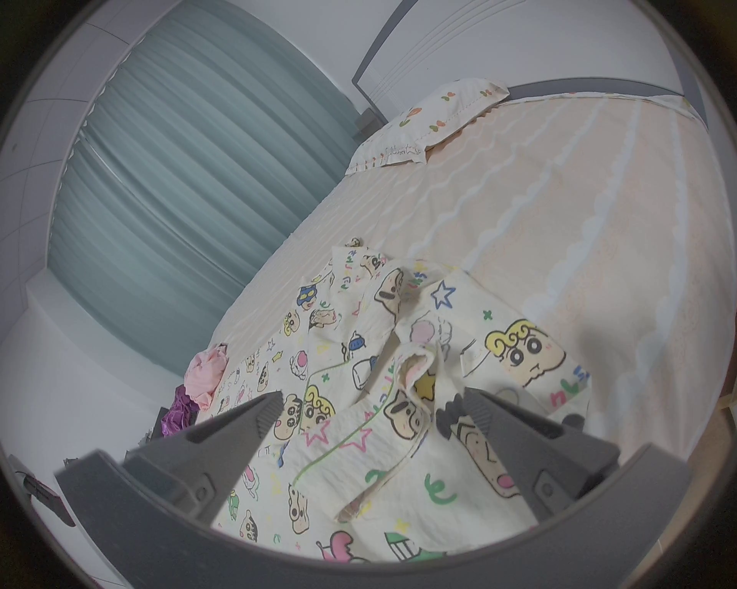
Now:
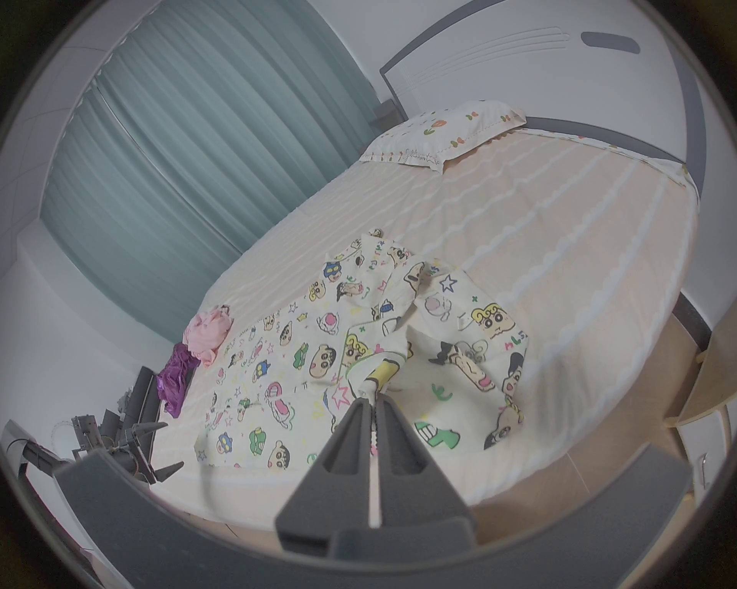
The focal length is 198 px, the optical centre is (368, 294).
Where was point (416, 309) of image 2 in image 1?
[398, 343]
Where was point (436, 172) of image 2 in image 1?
[420, 163]
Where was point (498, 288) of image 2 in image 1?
[524, 290]
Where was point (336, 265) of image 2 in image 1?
[312, 289]
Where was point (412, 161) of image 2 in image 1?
[393, 159]
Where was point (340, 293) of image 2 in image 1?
[311, 325]
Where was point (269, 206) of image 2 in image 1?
[267, 237]
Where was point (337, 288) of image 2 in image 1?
[309, 318]
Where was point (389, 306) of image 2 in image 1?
[360, 341]
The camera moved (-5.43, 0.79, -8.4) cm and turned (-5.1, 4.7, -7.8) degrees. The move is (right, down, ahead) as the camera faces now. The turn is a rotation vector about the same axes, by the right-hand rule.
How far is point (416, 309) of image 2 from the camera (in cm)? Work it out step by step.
Same point in image 1: (398, 343)
Lens distortion: small
With the camera's turn undone = (398, 343) rotated by (5.1, -4.7, 7.8) degrees = (376, 327)
Disparity in x = 376 - 416 = -40 px
Pixels from centre = 376 - 368 = 8 px
Depth = (focal length * move right - pixels from centre * move ahead) / disparity = (198 * (-5.43) - 8 * (-8.4)) / (-40) = (-1075.14 - (-67.2)) / (-40) = -1007.94 / (-40) = 25.2 cm
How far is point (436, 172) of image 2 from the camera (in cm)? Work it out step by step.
Same point in image 1: (420, 163)
Lens distortion: too large to triangulate
Estimated depth ≈ 47.1 cm
